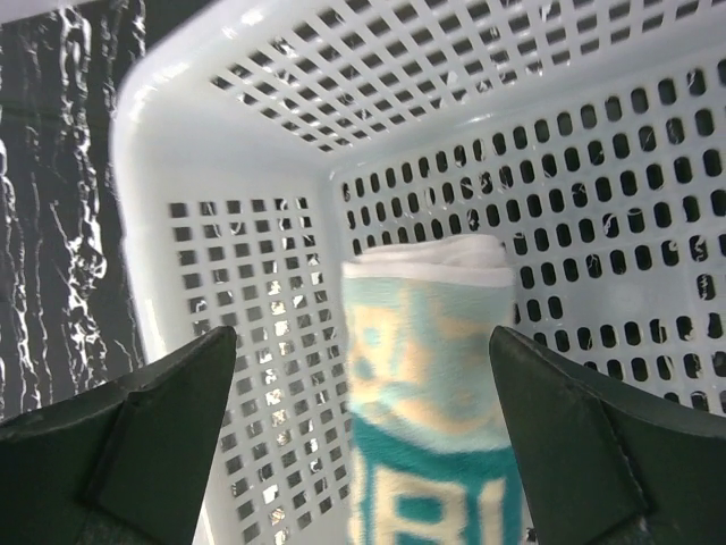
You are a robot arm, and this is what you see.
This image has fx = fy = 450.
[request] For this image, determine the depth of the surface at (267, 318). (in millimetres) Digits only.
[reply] 215
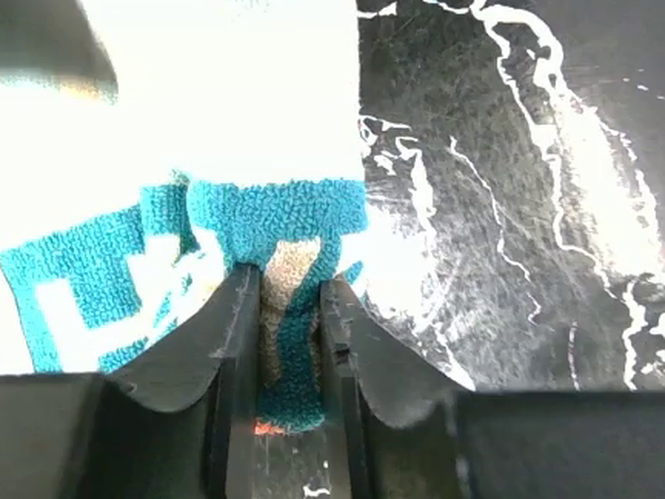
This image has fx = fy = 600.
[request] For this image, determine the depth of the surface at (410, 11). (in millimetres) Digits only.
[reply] 177
